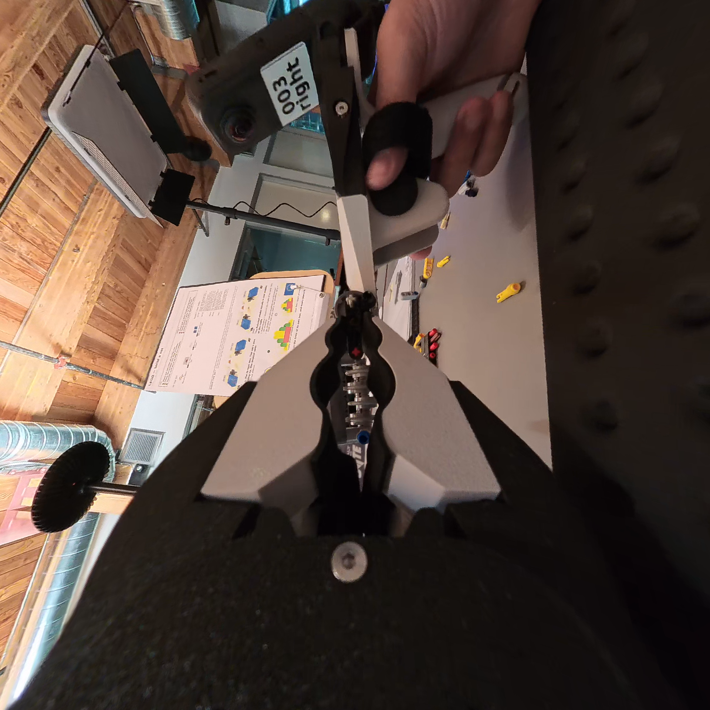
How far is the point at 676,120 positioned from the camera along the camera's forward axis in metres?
0.08

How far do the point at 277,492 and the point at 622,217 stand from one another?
0.12 meters

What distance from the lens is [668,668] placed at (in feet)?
0.20

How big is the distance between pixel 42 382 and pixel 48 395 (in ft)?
0.39

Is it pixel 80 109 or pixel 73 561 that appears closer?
pixel 80 109

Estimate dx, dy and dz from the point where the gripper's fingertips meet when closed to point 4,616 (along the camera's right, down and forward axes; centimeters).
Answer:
(-333.7, 250.9, 268.8)

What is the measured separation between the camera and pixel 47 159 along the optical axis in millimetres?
2566

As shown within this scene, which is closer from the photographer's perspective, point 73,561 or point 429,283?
point 429,283

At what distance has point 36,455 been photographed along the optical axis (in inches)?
81.24

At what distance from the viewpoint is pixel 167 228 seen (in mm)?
4338

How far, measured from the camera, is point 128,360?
378.4cm

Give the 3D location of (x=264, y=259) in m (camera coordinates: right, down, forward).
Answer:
(-1.501, -1.599, 4.965)

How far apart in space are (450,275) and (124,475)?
441.7 cm

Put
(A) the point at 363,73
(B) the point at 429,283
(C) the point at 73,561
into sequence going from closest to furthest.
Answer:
(A) the point at 363,73 → (B) the point at 429,283 → (C) the point at 73,561

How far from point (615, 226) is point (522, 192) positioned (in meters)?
0.11

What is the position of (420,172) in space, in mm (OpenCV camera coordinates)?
(35, -97, 158)

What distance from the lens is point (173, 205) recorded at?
2.742ft

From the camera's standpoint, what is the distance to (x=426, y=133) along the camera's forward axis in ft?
0.47

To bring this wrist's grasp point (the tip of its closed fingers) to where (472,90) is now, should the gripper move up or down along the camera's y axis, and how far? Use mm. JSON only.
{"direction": "up", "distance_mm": 133}

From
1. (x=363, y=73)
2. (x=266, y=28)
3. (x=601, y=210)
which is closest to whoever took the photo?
(x=601, y=210)

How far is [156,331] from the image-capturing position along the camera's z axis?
155.54 inches

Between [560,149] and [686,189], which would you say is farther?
[560,149]

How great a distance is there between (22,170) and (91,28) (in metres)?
1.64

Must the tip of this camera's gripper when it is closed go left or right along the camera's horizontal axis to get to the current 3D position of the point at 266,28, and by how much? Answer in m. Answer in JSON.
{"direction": "left", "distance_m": 0.051}

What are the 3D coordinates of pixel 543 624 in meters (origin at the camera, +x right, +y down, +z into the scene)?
(0.027, 0.039, 0.043)

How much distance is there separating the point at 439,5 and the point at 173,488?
21.9 cm

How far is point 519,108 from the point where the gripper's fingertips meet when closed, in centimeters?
18.9
